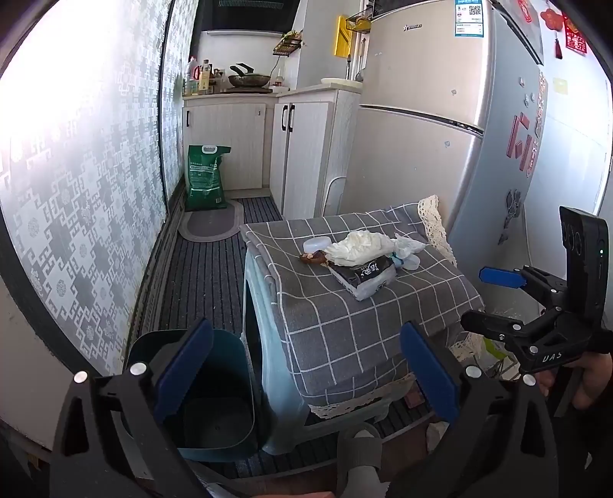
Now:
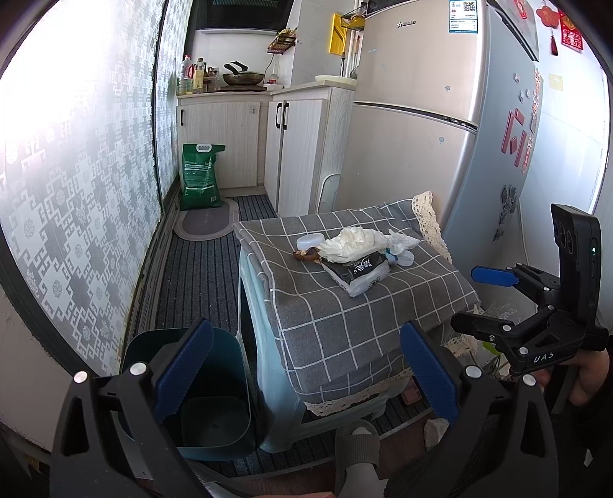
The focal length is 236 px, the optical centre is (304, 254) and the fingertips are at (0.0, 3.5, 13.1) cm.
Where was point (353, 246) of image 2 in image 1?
[359, 249]
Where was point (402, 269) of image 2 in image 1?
[408, 273]
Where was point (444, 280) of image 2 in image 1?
[449, 285]
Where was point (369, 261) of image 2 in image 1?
[376, 265]
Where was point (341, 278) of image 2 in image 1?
[348, 281]
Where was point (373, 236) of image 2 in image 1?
[380, 240]
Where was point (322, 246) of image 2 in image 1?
[328, 249]
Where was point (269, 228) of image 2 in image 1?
[276, 231]
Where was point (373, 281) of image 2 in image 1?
[380, 285]
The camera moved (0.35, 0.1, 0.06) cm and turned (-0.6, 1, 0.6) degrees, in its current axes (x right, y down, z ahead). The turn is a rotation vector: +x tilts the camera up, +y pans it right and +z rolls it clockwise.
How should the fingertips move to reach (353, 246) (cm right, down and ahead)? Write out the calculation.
Match in image 1: (359, 249)
Lens distortion: small
Corrected for the turn = (359, 249) rotated by (0.6, -1, -0.6) degrees = (355, 246)
Disparity in x = 355 - 353 = 2 px, too small to triangulate
Depth by eye ≈ 26.1 cm
Right of the camera = (x - centre x) × depth / focal length = (353 - 304) × 26.1 / 236 = 5.4 cm
Down from the camera = (y - centre y) × depth / focal length = (246 - 254) × 26.1 / 236 = -0.9 cm
From the fingertips = (right, down, depth) - fingertips = (5.4, -0.9, 26.1) - (0.0, 3.5, 13.1) = (5.4, -4.4, 13.0) cm
Between the fingers? no
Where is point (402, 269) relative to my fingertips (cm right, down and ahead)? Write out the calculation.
Match in image 1: (408, 273)
Lens distortion: small
Corrected for the turn = (408, 273) rotated by (0.6, -1, -0.6) degrees = (403, 269)
Disparity in x = 403 - 402 = 1 px, too small to triangulate
Depth by eye ≈ 31.2 cm
Right of the camera ≈ 13.9 cm
Down from the camera ≈ 2.2 cm
From the fingertips = (right, down, depth) - fingertips = (13.9, 2.2, 31.2) - (0.0, 3.5, 13.1) = (13.9, -1.3, 18.1) cm
Between the fingers? no
